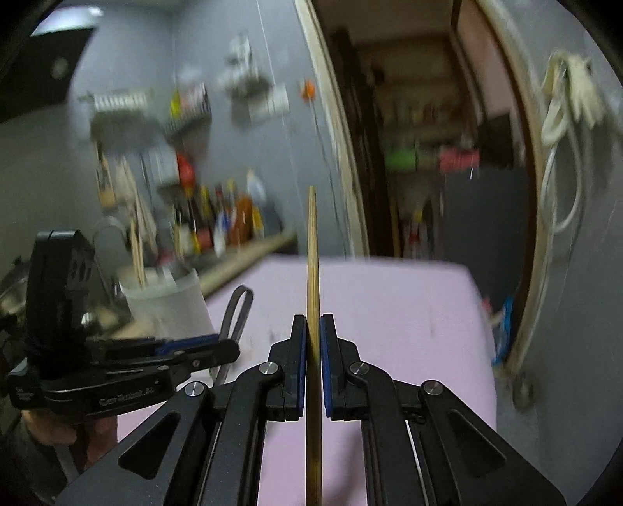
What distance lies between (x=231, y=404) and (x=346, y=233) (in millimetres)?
810

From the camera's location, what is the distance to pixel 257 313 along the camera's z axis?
378 millimetres

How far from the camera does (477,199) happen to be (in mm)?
878

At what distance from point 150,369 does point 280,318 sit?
10.45 inches

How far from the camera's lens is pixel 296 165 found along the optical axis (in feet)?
2.668

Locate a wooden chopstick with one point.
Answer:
[312,273]

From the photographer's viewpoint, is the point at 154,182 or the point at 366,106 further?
the point at 366,106

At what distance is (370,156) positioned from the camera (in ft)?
4.421

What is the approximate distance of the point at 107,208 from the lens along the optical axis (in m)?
0.676

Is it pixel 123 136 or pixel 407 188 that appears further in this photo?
pixel 407 188

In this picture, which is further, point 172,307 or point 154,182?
point 154,182

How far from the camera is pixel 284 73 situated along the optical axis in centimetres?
67.8

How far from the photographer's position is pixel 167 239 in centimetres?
93.6

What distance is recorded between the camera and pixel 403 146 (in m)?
1.704

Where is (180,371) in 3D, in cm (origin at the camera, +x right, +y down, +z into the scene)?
(-7.3, 6.4, 11.2)

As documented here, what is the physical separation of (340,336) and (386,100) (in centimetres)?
202.4

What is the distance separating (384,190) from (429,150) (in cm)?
67.8

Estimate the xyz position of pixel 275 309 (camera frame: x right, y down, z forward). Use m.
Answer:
(-0.055, 0.081, 0.381)
